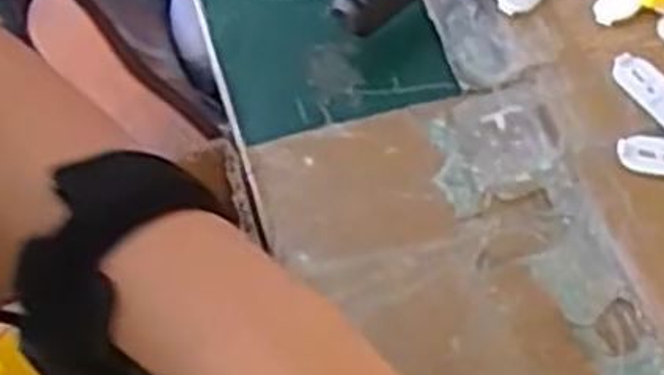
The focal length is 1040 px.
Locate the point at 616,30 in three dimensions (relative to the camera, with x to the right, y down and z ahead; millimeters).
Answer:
(136, -75, 491)

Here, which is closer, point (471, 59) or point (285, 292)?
point (285, 292)

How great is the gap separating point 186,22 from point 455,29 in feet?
2.31

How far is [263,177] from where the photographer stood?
0.46 metres

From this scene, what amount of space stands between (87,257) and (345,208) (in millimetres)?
161

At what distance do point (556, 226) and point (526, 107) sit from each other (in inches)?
2.39

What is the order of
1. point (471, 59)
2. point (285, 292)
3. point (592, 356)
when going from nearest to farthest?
point (285, 292)
point (592, 356)
point (471, 59)

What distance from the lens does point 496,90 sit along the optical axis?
1.564 ft

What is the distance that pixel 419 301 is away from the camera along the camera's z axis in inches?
16.58

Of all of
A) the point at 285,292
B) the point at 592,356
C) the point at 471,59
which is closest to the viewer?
the point at 285,292

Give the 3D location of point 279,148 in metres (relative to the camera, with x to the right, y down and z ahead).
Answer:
(-0.023, -0.017, 0.471)

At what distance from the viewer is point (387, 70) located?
0.50 m

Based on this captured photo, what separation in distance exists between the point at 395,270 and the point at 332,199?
4.5 cm

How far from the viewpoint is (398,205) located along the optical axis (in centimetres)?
45.0

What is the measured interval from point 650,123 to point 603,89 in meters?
0.03

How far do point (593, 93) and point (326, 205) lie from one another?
132 millimetres

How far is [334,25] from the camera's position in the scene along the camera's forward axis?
0.51 metres

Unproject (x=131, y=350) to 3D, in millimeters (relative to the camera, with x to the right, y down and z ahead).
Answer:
(-58, 47, 310)

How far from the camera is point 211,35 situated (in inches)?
20.21

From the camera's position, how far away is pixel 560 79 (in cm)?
47.2

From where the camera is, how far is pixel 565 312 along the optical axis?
41.2 centimetres
